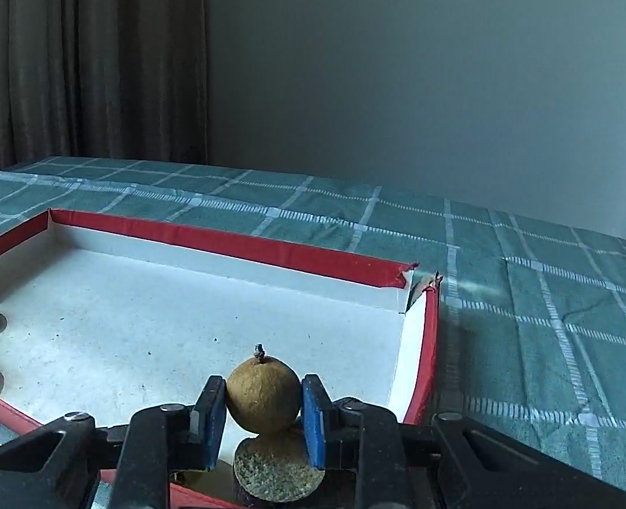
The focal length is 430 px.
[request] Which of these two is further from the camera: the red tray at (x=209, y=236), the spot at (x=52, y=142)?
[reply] The spot at (x=52, y=142), I'd say.
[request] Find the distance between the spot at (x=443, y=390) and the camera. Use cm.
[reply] Roughly 22.9 cm.
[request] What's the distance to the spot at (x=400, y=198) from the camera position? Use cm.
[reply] The spot at (x=400, y=198) sits about 53.7 cm away.
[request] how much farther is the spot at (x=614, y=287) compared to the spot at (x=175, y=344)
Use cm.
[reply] 12.3 cm, approximately.
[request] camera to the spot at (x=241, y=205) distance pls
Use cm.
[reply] Looks like 45.6 cm.
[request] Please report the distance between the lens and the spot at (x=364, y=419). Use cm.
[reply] Estimated at 8.9 cm.
